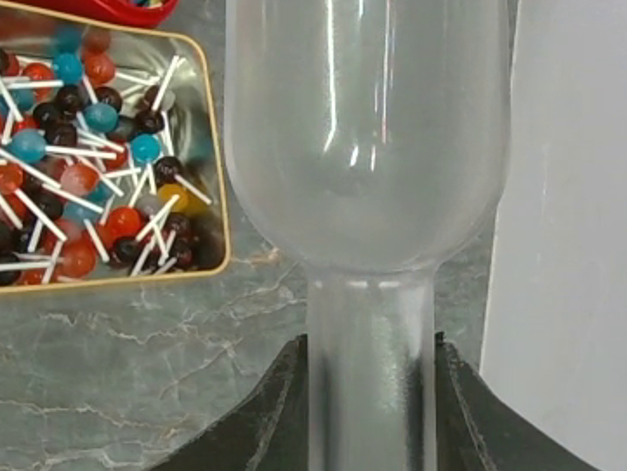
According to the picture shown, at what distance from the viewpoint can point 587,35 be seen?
1.844 ft

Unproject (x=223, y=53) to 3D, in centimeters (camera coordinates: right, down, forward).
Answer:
(-5.0, -10.4, 39.9)

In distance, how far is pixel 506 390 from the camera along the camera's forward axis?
1.602 feet

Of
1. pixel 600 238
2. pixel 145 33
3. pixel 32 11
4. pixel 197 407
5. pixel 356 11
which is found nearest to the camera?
pixel 356 11

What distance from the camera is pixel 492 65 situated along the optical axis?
5.03 inches

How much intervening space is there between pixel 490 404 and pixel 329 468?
0.037 meters

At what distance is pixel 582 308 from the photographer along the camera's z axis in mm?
465

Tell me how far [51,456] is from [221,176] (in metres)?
0.153

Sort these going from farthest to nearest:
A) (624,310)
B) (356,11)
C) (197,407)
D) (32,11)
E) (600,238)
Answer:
(600,238)
(624,310)
(197,407)
(32,11)
(356,11)

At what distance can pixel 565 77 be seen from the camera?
0.563m

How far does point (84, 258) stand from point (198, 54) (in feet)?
0.375

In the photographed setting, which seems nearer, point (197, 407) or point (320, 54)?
point (320, 54)

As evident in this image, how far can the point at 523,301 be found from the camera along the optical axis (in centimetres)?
50.5

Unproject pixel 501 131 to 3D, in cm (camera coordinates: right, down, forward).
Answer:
(3.6, -2.0, 12.9)

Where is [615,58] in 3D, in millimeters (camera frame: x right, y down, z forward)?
(244, -143, 528)

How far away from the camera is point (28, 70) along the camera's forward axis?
0.320 meters

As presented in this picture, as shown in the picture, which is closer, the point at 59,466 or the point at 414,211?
the point at 414,211

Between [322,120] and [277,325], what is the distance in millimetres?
271

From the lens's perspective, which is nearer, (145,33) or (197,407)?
(145,33)

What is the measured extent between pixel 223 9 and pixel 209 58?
3.4 cm

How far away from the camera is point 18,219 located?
30.4 centimetres

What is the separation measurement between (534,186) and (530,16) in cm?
18.8

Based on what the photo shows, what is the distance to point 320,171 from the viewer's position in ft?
0.417
